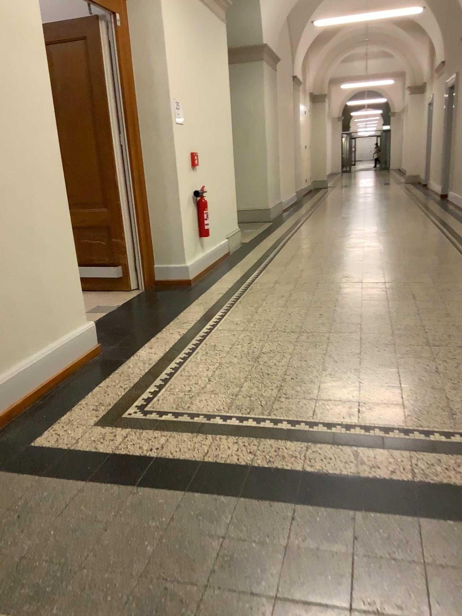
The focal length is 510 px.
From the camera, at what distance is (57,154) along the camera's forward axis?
3.01 meters

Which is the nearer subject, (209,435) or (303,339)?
(209,435)

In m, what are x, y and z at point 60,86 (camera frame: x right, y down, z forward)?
(-1.53, -1.93, 4.59)

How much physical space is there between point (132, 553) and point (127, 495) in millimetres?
300

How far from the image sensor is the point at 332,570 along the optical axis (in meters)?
1.47

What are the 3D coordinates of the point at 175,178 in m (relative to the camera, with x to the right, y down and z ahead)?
(-0.51, -1.16, 4.82)

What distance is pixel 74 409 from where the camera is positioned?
2.56 meters

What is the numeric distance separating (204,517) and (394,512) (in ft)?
2.08

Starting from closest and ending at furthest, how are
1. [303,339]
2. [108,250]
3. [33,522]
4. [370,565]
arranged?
1. [370,565]
2. [33,522]
3. [303,339]
4. [108,250]

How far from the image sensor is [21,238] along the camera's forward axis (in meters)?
2.64

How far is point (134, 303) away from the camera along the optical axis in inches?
179

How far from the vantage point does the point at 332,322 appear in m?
3.63

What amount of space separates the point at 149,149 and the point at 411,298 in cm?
268

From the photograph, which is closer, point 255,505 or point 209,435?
point 255,505

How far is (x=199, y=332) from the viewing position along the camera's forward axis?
11.9 feet

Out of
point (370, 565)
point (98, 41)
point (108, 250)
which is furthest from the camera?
point (108, 250)

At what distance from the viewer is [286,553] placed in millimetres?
1541

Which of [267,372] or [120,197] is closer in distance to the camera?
[267,372]

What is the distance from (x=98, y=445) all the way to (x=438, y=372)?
1.76 m

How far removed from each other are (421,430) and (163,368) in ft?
4.87

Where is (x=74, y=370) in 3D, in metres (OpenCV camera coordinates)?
(-0.93, 0.41, 3.05)

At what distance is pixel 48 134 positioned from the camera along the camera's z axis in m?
2.82

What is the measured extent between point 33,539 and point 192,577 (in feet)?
1.86
